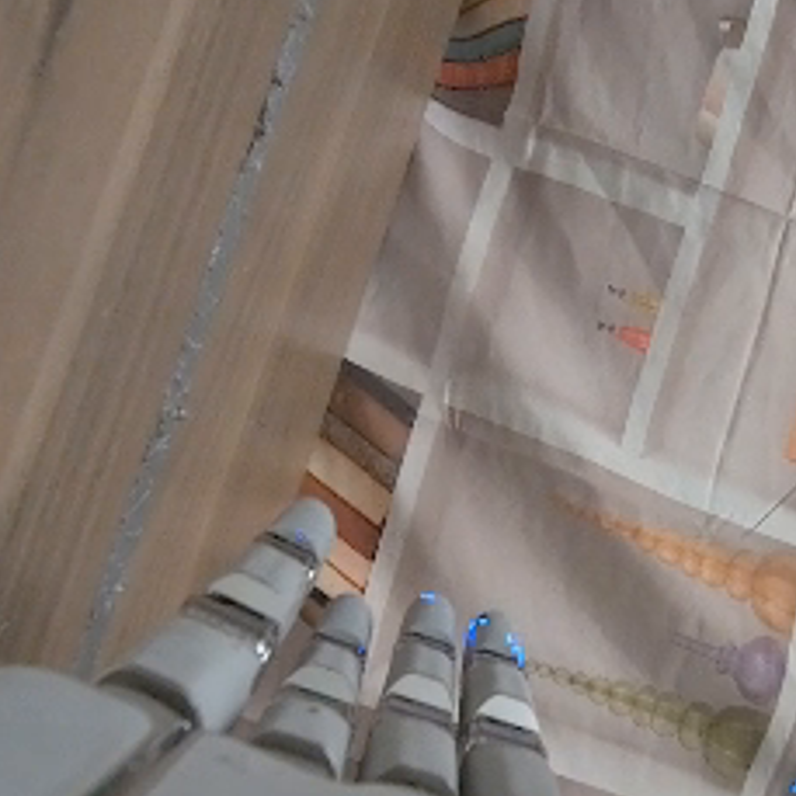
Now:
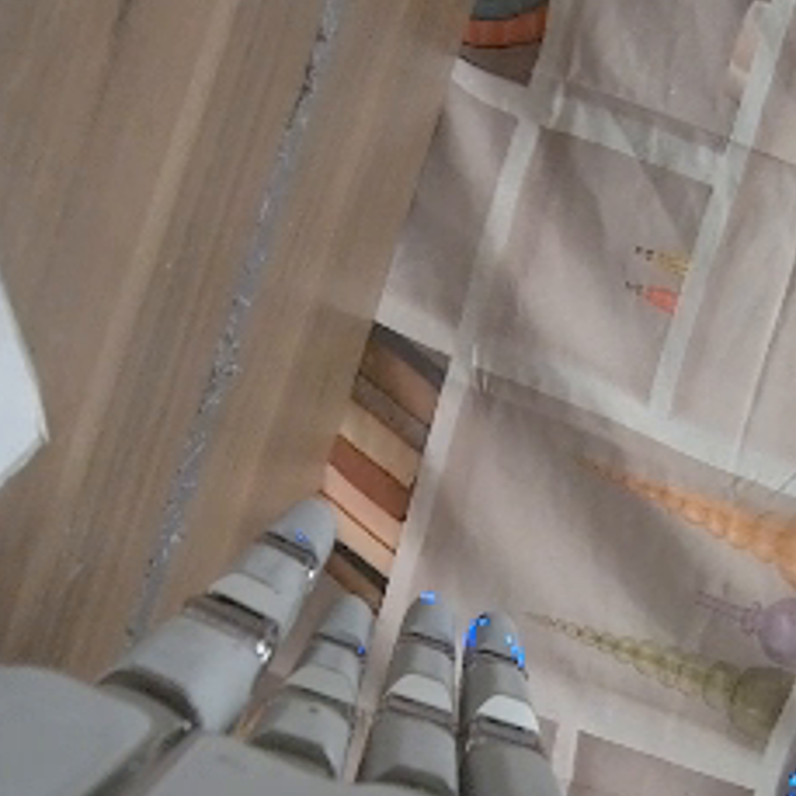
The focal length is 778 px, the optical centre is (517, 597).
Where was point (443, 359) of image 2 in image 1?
[414, 397]
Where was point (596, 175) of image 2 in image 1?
[568, 216]
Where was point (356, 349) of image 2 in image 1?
[324, 387]
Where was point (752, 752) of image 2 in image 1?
[728, 793]
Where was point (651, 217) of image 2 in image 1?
[624, 257]
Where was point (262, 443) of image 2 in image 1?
[219, 485]
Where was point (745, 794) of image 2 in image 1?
out of view
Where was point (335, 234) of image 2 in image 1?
[298, 275]
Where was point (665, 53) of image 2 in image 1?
[636, 98]
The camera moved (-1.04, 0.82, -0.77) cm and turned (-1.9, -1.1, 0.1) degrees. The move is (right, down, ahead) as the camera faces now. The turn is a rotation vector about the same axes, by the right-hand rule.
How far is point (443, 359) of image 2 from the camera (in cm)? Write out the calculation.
Match in image 1: (414, 397)
Lens distortion: small, but non-square pixels can throw off triangulation
Depth ≈ 55.6 cm
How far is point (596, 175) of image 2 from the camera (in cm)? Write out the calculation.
Match in image 1: (568, 216)
Lens distortion: small, but non-square pixels can throw off triangulation
Depth ≈ 56.3 cm
